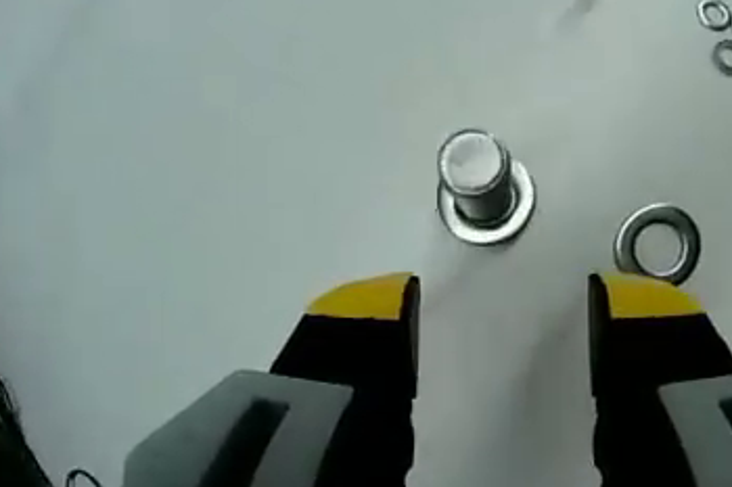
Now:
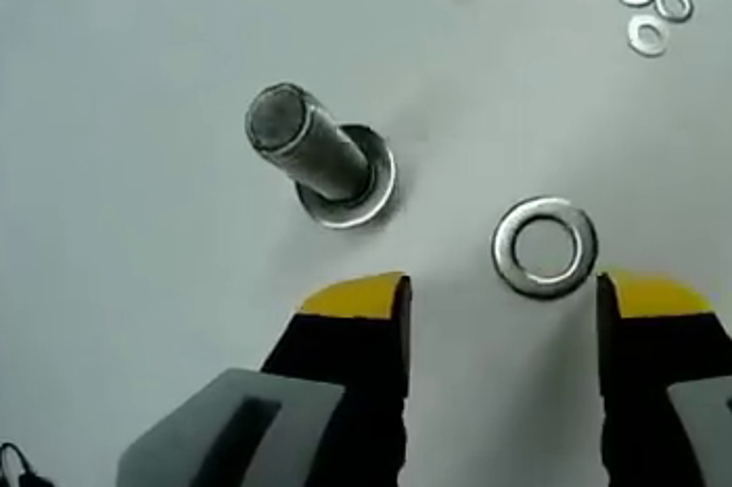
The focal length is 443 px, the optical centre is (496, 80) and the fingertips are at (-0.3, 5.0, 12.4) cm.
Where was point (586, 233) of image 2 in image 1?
[691, 233]
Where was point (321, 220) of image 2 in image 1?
[462, 237]
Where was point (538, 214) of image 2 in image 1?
[654, 218]
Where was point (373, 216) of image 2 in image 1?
[512, 232]
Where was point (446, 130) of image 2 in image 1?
[565, 149]
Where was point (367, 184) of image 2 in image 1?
[508, 205]
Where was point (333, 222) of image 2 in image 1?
[474, 239]
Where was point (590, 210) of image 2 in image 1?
[693, 215]
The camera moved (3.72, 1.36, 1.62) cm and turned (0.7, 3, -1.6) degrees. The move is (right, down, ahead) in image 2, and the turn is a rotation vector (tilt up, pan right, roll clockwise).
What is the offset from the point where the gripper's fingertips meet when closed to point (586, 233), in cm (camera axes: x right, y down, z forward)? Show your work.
Match in image 1: (691, 233)
Lens distortion: too large to triangulate
Depth by eye ≈ 14.8 cm
Right of the camera ≈ 3.2 cm
Down from the camera ≈ 5.4 cm
From the fingertips = (right, down, depth) - fingertips = (3.2, 5.4, 14.8) - (-0.3, 5.0, 12.4) = (3.5, 0.4, 2.4) cm
Between the fingers? no
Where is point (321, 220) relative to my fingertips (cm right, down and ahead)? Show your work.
Match in image 1: (462, 237)
Lens distortion: too large to triangulate
Depth by eye ≈ 13.2 cm
Right of the camera ≈ -5.8 cm
Down from the camera ≈ 4.6 cm
From the fingertips = (right, down, depth) - fingertips = (-5.8, 4.6, 13.2) - (-0.3, 5.0, 12.4) = (-5.5, -0.4, 0.8) cm
Between the fingers? no
